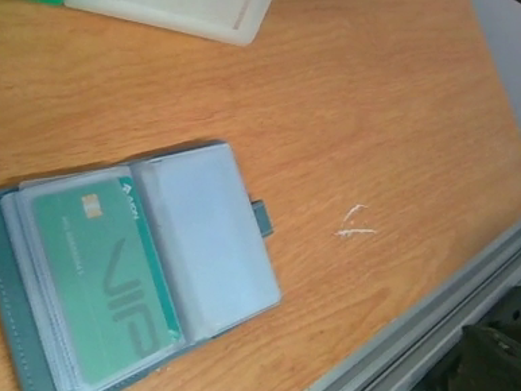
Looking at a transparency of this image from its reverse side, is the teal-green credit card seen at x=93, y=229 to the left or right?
right
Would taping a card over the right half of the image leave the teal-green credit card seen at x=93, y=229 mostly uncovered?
yes
